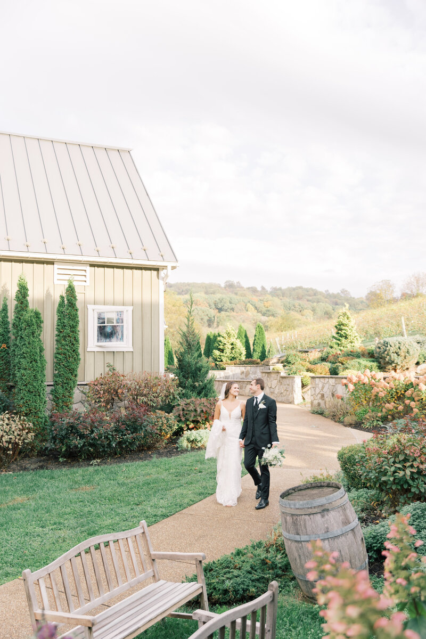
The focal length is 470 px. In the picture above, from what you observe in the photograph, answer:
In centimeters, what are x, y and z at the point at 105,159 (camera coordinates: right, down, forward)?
(-367, -544, 1586)

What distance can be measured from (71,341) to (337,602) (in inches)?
434

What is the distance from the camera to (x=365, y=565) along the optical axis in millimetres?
3904

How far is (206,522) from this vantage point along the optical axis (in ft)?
20.1

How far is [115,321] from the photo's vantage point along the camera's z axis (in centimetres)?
1268

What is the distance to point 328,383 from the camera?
15117 millimetres

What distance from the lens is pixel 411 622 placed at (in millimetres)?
1241

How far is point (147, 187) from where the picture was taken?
15.4 m

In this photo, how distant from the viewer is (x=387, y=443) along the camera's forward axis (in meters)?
5.80

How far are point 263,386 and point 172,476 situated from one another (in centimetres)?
279

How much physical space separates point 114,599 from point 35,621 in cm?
151

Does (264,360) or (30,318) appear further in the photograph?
(264,360)

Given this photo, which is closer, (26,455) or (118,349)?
(26,455)

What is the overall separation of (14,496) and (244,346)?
23.0 metres

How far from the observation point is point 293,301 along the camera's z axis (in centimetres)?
6825

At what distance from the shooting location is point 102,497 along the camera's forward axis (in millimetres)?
7223

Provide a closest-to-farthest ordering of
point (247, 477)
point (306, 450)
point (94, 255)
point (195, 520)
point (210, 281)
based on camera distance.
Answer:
point (195, 520)
point (247, 477)
point (306, 450)
point (94, 255)
point (210, 281)

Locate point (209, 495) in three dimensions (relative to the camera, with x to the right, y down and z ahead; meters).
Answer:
(-0.06, 2.77, 7.34)

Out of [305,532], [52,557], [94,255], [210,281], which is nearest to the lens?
[305,532]

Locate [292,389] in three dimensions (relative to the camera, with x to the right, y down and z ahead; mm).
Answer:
(3023, 2659, 17703)

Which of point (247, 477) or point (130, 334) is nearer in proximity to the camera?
point (247, 477)

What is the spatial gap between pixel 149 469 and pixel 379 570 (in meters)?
5.24

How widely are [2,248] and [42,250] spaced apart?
0.92 m
